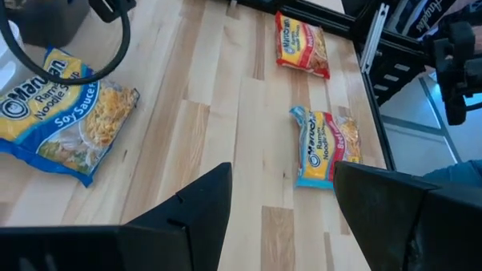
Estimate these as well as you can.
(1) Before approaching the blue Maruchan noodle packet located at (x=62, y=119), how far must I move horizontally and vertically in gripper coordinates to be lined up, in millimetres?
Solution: 219 to the left; 28 down
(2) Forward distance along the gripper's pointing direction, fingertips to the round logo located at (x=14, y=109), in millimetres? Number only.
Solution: 146
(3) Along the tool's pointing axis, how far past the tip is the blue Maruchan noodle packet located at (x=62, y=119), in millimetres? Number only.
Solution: 162
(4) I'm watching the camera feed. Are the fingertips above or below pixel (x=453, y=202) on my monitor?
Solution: above
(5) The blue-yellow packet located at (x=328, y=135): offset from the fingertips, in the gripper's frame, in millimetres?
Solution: 98 to the right; 91 down; 282 forward
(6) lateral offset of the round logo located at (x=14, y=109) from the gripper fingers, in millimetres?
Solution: 250 to the left
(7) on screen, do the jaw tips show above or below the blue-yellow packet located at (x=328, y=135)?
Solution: below
